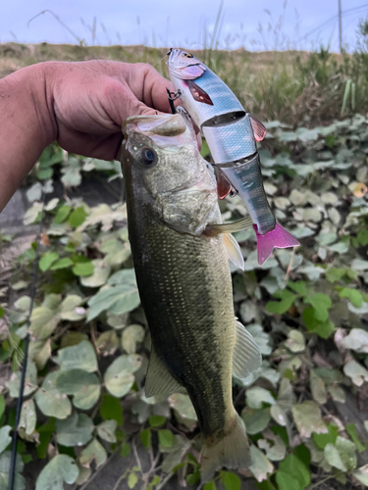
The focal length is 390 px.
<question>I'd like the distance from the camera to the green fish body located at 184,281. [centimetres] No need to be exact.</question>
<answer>31 centimetres from the camera.</answer>
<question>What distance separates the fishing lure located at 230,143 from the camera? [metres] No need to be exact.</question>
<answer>That's 0.30 metres.</answer>
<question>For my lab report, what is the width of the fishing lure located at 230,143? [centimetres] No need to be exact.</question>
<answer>About 4 centimetres.</answer>
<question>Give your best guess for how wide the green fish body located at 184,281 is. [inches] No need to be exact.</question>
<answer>About 3 inches.</answer>
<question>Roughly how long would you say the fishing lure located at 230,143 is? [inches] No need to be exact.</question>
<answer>Looks like 7 inches.</answer>
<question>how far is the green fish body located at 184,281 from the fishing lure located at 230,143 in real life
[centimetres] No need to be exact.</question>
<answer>Looks like 11 centimetres.</answer>
